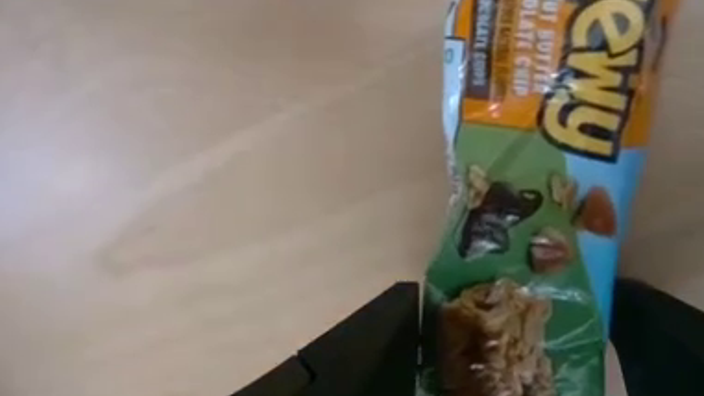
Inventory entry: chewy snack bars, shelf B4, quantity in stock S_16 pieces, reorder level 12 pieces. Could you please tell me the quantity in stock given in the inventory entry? The quantity in stock is S_16 pieces.
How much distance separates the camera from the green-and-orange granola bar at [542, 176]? Around 3.4 inches
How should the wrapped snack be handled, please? Please hold it gently by its sides, so that the snack isn't crushed and the wrapper doesn't tear.
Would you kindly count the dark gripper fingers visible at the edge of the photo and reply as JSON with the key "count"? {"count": 2}
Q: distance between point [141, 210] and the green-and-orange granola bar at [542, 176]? Around 3.4 inches
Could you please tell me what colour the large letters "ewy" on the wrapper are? The large letters are yellow.
